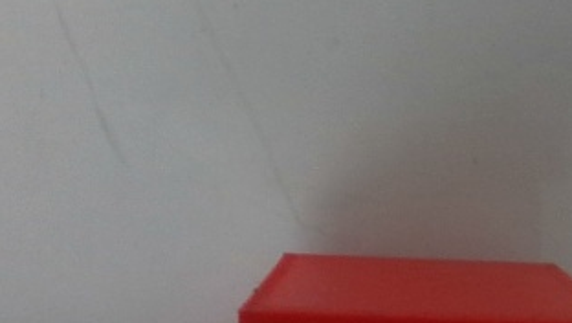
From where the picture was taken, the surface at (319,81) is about 15.8 cm away.
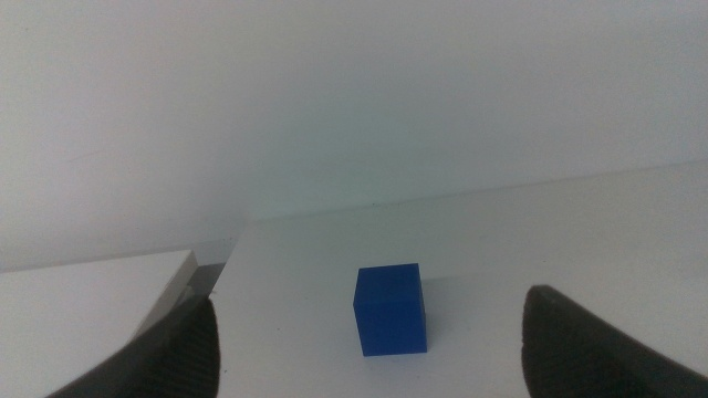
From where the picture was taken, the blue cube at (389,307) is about 37.1 cm away.
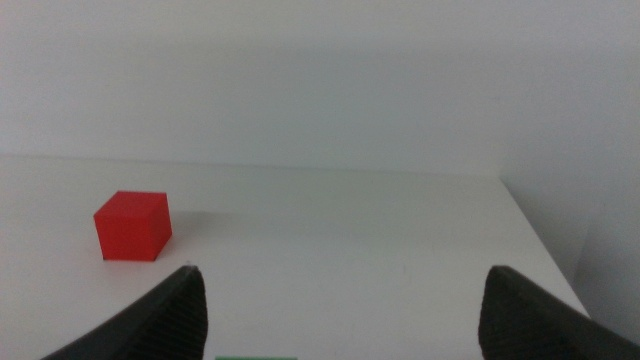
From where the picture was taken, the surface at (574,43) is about 56.3 cm away.
